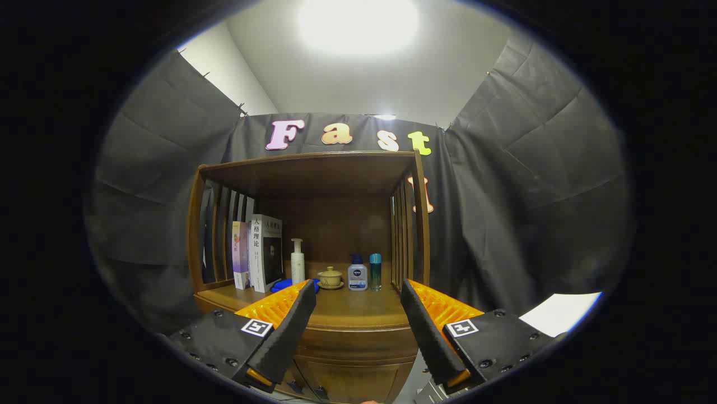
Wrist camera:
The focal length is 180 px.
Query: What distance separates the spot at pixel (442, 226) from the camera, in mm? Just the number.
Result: 1210
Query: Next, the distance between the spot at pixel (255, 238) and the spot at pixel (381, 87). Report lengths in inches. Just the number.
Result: 106.4
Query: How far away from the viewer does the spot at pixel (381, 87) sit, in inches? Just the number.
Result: 81.6
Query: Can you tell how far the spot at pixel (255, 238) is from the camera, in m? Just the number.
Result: 0.464
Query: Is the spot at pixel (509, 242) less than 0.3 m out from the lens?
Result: no
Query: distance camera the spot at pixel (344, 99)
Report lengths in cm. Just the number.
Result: 237.1
